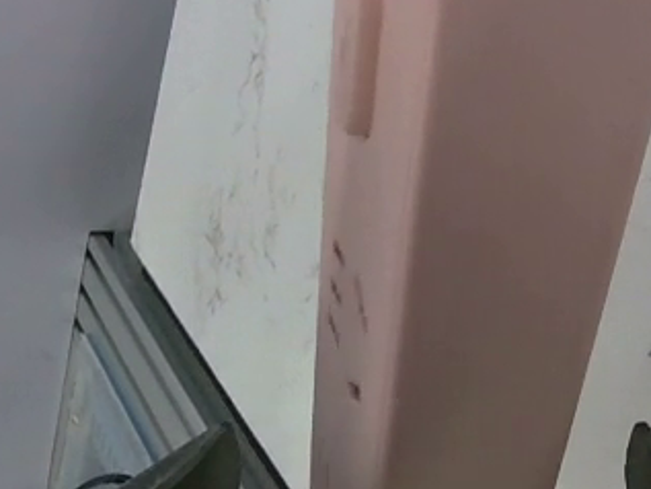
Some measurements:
deeper object, the spot at (434, 477) vs the spot at (5, 340):
The spot at (5, 340)
deeper object, the spot at (272, 17) vs the spot at (183, 428):
The spot at (183, 428)
deeper object, the spot at (372, 56) vs the spot at (261, 194):
The spot at (261, 194)
